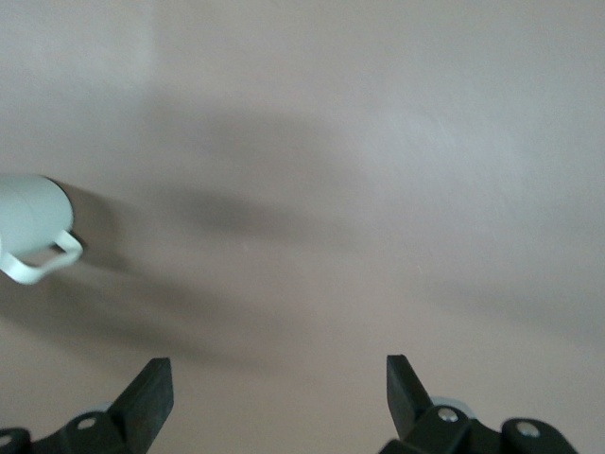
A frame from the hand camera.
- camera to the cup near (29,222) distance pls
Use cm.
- 33.4cm.
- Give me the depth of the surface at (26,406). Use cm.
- I'd say 45.6cm.
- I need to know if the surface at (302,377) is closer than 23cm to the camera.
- no
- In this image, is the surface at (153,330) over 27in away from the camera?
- no
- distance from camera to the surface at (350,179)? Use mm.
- The camera is 357mm from the surface at (350,179).
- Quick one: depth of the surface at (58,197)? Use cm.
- Approximately 37.4cm.
